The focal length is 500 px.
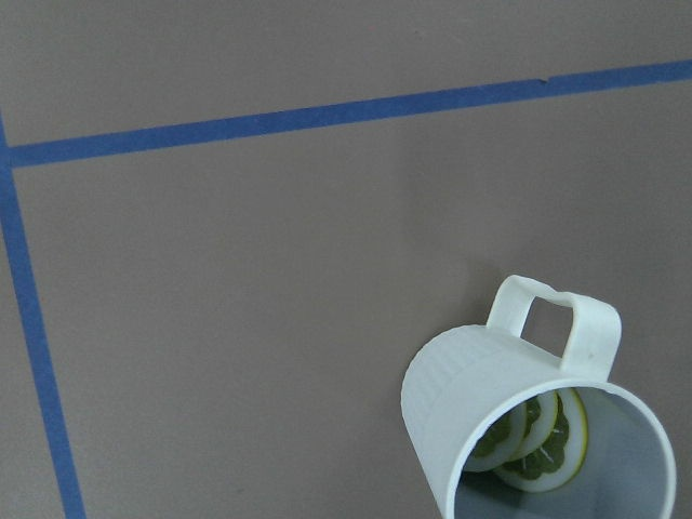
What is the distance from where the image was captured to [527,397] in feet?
0.55

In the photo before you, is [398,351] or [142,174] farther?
[398,351]

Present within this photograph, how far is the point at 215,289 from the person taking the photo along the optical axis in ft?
0.82

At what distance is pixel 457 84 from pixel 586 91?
6.7cm

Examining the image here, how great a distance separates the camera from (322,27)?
9.48 inches

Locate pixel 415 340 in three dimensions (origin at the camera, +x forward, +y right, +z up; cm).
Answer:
(26.2, 3.6, -4.0)

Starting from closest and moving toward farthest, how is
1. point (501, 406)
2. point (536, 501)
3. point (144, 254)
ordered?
point (501, 406), point (536, 501), point (144, 254)

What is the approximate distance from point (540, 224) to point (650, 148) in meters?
0.07

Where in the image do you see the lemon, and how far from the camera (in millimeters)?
(539, 437), 228 millimeters

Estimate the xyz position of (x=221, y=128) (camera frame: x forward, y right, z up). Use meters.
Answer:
(0.242, -0.060, 0.065)

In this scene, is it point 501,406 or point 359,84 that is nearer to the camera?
point 501,406

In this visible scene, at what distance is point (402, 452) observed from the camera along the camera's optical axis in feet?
0.88

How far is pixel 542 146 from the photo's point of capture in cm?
25.6

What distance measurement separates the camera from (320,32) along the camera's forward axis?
24.1 cm

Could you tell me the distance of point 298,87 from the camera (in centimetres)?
24.3

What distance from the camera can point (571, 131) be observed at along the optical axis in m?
0.26

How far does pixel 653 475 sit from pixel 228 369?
19.1 centimetres
